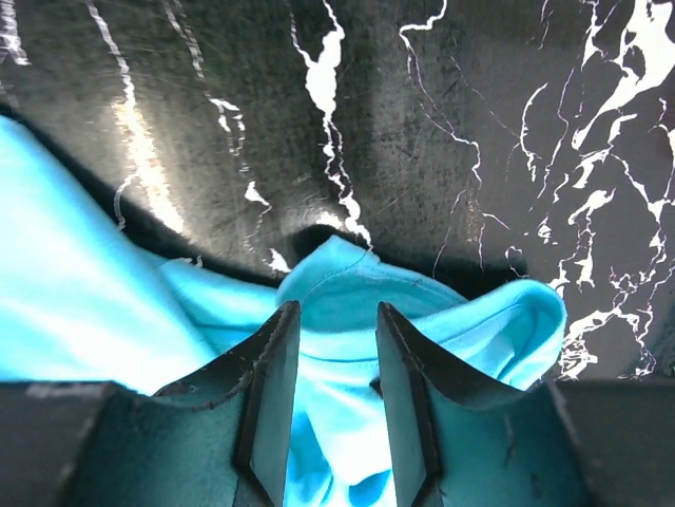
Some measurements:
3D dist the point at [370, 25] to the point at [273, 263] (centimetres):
10.2
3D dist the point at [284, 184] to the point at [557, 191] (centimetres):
12.2
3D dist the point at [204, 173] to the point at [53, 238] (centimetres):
5.9
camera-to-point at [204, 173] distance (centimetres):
16.1
